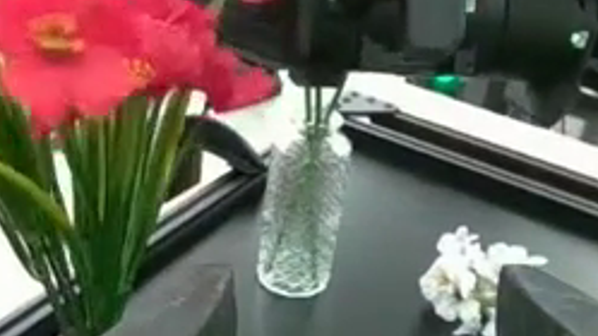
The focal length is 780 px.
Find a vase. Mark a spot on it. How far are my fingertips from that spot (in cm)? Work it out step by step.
Where the fingertips would meet: at (378, 306), depth ≈ 11.0 cm
Vase: at (308, 164), depth ≈ 52.1 cm
Ahead = object depth - fingertip depth = 52.1 - 11.0 = 41.1 cm
Right of the fingertips ≈ -0.8 cm
Down from the fingertips ≈ -2.3 cm
Straight-line distance = √(ahead² + right² + down²) = √(41.1² + (-0.8)² + (-2.3)²) = 41.2 cm
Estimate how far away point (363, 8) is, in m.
0.271
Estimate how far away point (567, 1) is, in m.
0.320
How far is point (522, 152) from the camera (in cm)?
81.0
